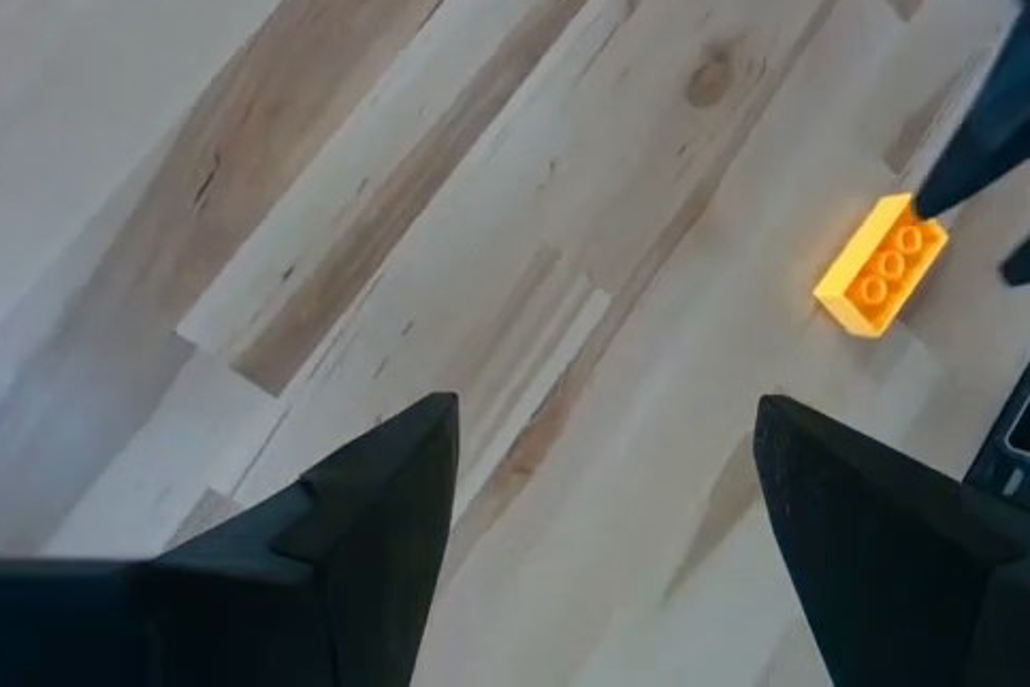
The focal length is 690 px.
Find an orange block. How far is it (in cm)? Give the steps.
Location: (896, 246)
Endpoints: (851, 242), (913, 287)
Size in pixels = √((913 − 851)² + (287 − 242)²) = 77 px
Actual size ≈ 3.6 cm
Distance = focal length × actual size / size in pixels = 690 × 3.6 / 77 = 32.3 cm
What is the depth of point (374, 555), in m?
0.066
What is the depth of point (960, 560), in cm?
6.4
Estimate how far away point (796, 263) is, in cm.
33.3
